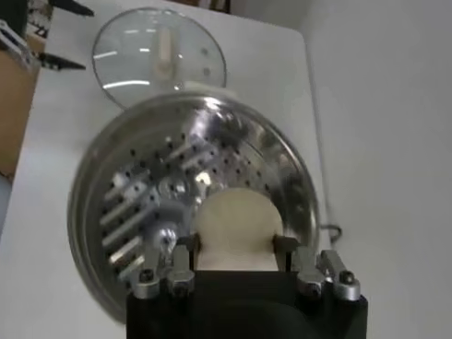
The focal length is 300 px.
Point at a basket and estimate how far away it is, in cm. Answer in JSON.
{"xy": [146, 212], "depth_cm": 39.8}
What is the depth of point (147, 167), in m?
0.42
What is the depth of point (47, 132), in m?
0.54
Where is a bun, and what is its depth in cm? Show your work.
Pixel: (237, 229)
Opposite edges: (197, 229), (283, 229)
Size in the image = 283 - 197 = 86 px
Physical size ≈ 6.5 cm
Distance = focal length * physical size / size in the image = 300 * 6.5 / 86 = 22.7 cm
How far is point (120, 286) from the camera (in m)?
0.36
